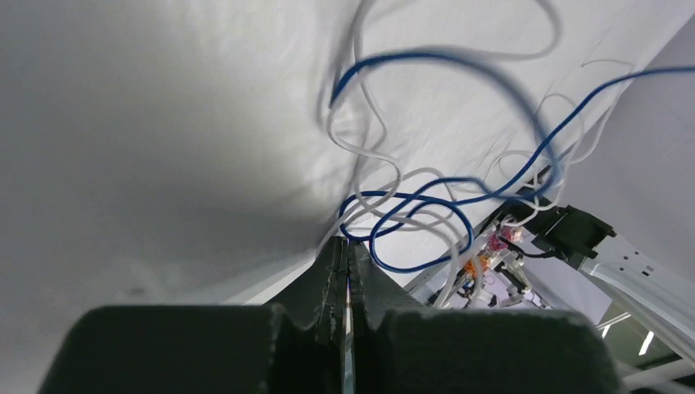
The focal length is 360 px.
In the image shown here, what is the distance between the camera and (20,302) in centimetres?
6.2

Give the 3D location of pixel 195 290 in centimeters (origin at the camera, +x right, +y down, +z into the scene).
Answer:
(-4.4, 2.5, 9.8)

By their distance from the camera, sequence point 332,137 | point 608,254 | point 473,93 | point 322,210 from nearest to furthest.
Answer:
1. point 332,137
2. point 322,210
3. point 473,93
4. point 608,254

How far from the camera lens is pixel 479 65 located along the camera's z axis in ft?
0.413

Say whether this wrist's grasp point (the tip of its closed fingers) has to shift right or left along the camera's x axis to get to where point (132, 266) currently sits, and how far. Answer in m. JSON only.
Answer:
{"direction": "left", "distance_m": 0.045}

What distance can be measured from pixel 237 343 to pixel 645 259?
651 millimetres

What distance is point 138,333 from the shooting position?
0.032 metres

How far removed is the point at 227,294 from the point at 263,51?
80 millimetres

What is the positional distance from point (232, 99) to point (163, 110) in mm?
12

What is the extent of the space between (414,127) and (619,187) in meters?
0.836

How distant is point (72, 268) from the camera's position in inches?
2.52

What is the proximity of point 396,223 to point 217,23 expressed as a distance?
0.150m

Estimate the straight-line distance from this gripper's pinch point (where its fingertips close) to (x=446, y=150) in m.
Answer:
0.063

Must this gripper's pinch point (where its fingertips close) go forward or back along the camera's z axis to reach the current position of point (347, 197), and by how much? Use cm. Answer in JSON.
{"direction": "back", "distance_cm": 2.4}

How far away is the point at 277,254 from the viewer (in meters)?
0.118

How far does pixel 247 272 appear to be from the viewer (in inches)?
4.36

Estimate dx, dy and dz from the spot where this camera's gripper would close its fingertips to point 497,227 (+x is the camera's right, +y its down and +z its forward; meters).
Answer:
(0.256, 0.029, 0.476)

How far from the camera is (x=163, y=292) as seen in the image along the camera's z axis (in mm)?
89

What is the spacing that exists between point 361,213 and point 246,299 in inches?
2.08

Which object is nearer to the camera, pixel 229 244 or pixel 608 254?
pixel 229 244

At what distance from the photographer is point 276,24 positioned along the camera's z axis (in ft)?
0.189

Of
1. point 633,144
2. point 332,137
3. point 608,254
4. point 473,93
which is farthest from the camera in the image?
point 633,144

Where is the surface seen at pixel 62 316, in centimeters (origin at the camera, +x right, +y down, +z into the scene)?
(-5.9, 2.3, 7.1)

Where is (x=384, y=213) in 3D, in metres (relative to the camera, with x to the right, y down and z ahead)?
(0.015, 0.006, 0.161)

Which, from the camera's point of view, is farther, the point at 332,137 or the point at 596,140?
the point at 596,140

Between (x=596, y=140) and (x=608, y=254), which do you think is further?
(x=596, y=140)

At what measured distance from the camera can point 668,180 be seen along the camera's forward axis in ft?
2.242
